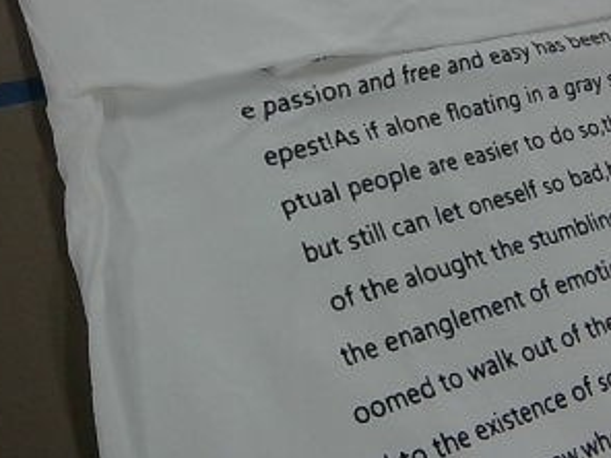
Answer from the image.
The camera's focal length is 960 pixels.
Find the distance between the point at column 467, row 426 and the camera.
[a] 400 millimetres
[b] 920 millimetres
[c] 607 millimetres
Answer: [a] 400 millimetres
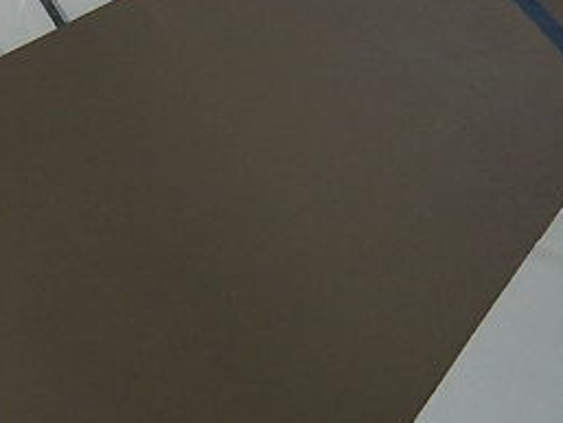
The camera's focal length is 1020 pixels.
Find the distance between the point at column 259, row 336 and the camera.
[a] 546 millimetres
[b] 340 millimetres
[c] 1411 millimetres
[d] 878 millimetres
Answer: [a] 546 millimetres
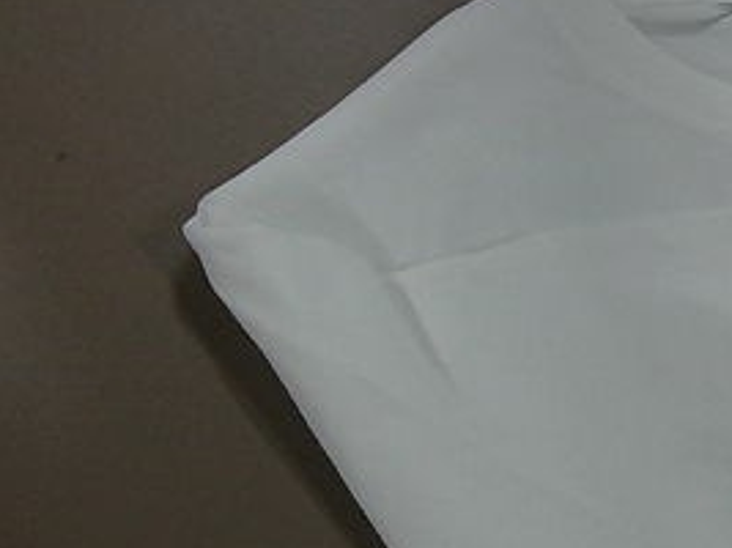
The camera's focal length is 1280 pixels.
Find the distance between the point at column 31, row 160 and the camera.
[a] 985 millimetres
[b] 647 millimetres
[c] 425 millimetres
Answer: [c] 425 millimetres
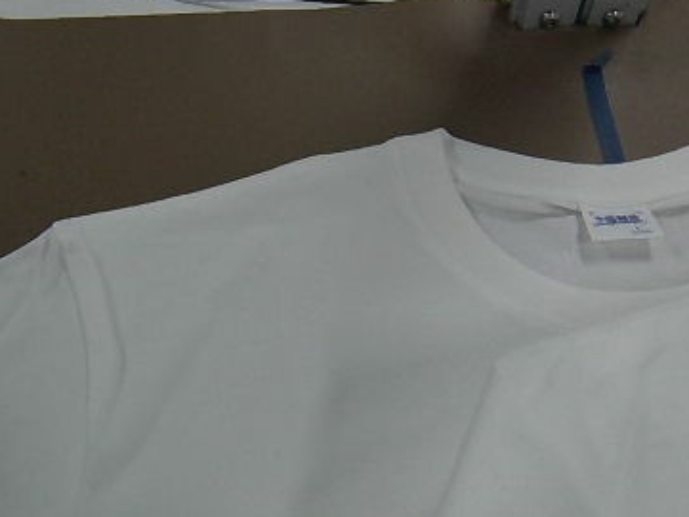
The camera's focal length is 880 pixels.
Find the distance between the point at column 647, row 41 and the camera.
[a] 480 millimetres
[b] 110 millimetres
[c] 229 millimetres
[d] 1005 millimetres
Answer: [a] 480 millimetres
